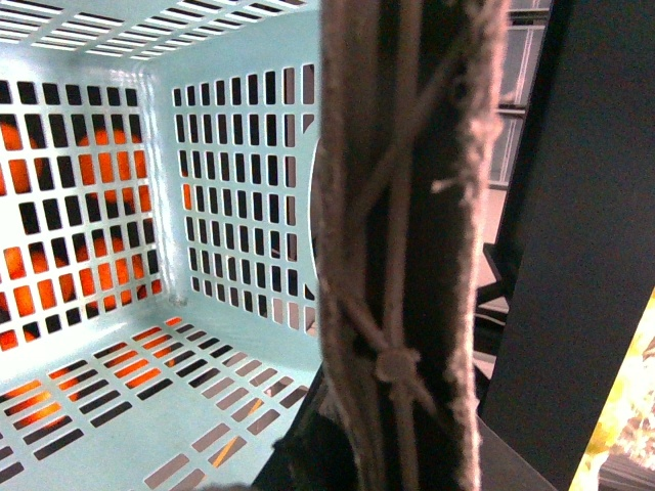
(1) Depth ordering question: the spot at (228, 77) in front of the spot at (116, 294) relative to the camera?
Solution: yes
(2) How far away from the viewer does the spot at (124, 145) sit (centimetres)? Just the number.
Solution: 30.5
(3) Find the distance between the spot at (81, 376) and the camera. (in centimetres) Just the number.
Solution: 28.5
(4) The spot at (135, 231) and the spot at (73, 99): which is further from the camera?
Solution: spot at (135, 231)
